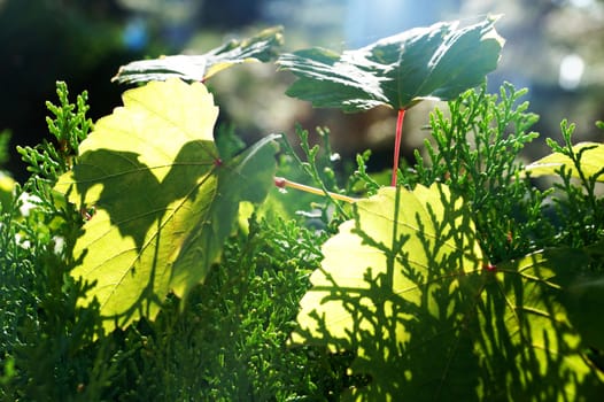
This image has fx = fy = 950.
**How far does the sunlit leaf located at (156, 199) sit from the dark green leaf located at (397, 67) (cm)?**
Straight line: 9.2 cm.

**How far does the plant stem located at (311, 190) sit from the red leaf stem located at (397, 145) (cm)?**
Straight line: 3.5 cm.

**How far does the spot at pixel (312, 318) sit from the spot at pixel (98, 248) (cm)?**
Straight line: 7.0 cm.

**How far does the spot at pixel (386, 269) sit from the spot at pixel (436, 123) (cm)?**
Straight line: 7.2 cm.

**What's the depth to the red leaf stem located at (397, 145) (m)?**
It's about 0.311 m away.

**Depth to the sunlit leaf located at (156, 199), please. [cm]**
I'd say 29.3 cm.

